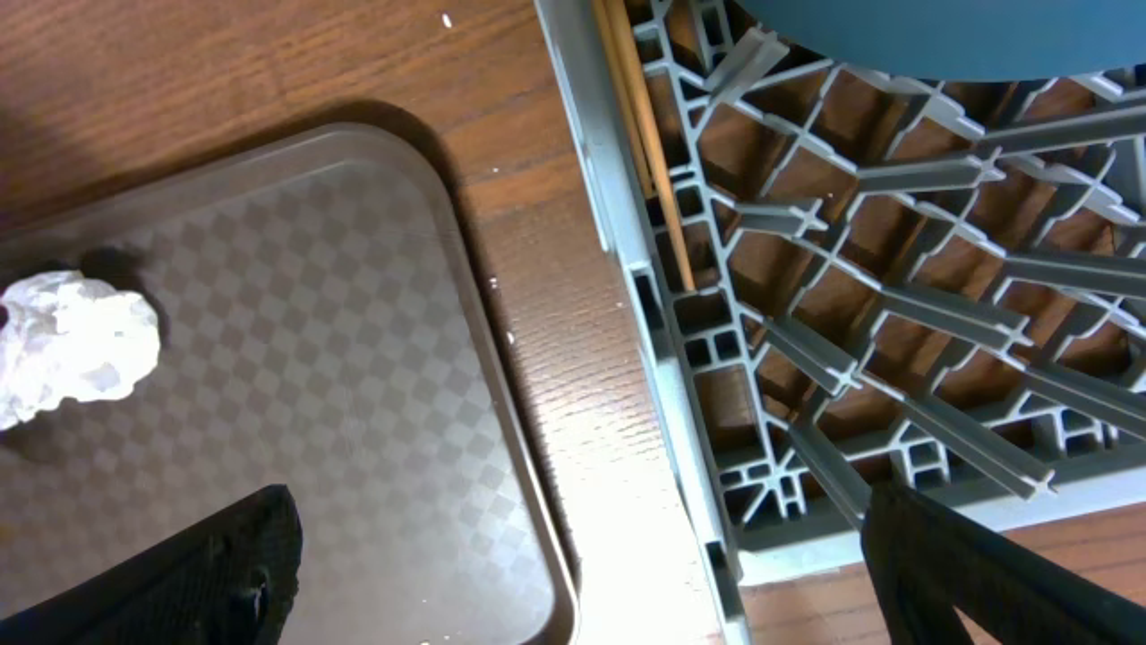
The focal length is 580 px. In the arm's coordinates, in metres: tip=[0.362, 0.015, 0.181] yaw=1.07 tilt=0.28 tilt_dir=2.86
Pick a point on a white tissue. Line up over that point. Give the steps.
White tissue: pixel (81, 328)
Spot straight below the gripper: (595, 331)
Gap right in the picture ≈ -0.245 m
Gap up in the picture ≈ 0.003 m
Picture right, in the arm's axes = (cos(yaw), sin(yaw)) = (cos(1.07), sin(1.07)) = (0.480, 0.877)
Picture up, in the arm's axes = (-sin(yaw), cos(yaw)) = (-0.877, 0.480)
Move = gap right × picture right + gap up × picture up = -0.245 × (0.480, 0.877) + 0.003 × (-0.877, 0.480) = (-0.120, -0.213) m
New position = tip + move = (0.362, 0.015) + (-0.120, -0.213) = (0.242, -0.198) m
Distance to move = √((-0.120)² + (-0.213)²) = 0.244 m
Lined up before the move (within 0.02 m)? 0.244 ≥ 0.02, so no
